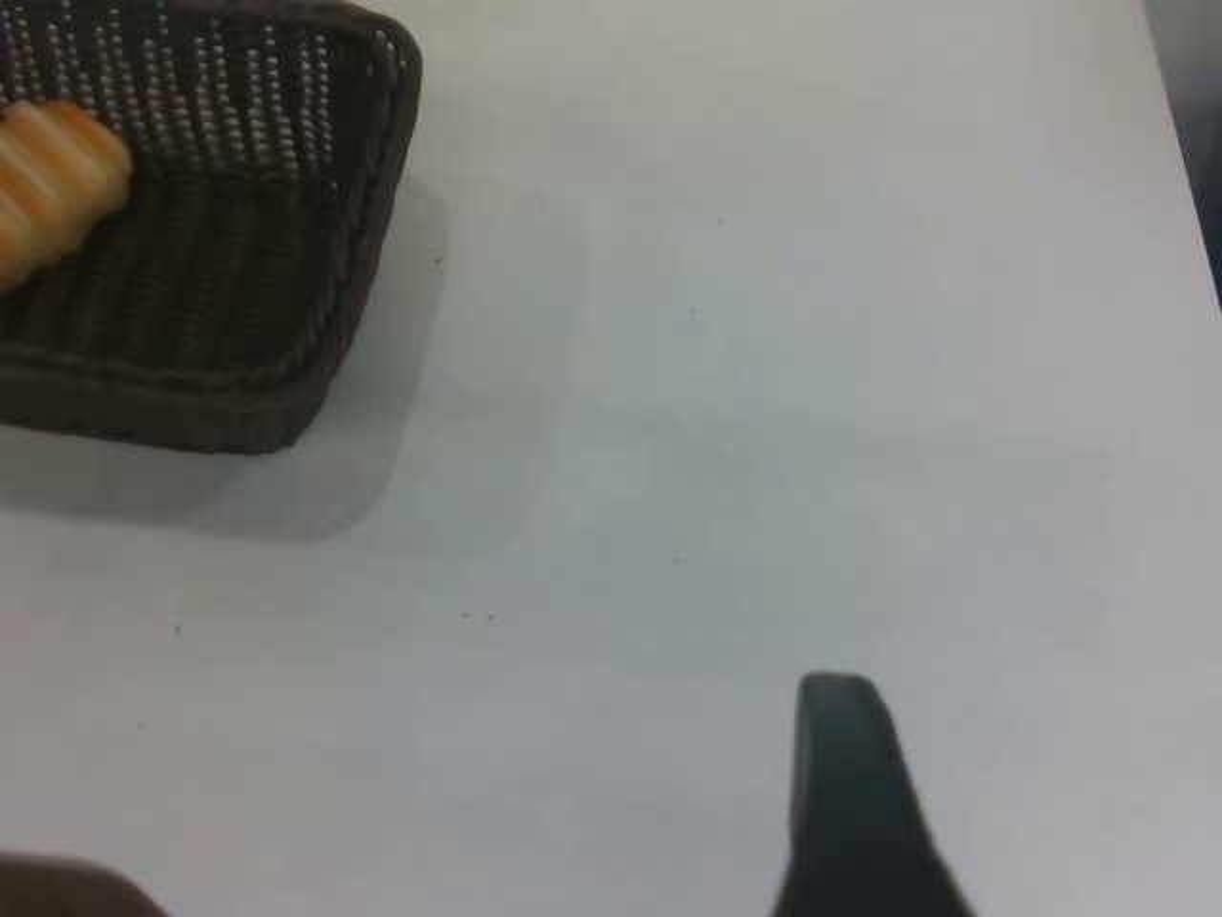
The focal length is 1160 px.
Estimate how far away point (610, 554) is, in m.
0.473
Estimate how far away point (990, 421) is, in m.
0.519
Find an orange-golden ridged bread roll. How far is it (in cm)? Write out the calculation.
Pixel: (65, 170)
Edges: (65, 102), (65, 251)
Apparent span = 251 − 102 = 149 px
Real span ≈ 6.6 cm
Distance = focal length × real span / apparent span = 1160 × 6.6 / 149 = 51.4 cm
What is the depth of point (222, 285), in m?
0.515
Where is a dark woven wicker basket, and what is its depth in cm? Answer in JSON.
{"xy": [197, 329], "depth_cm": 50.3}
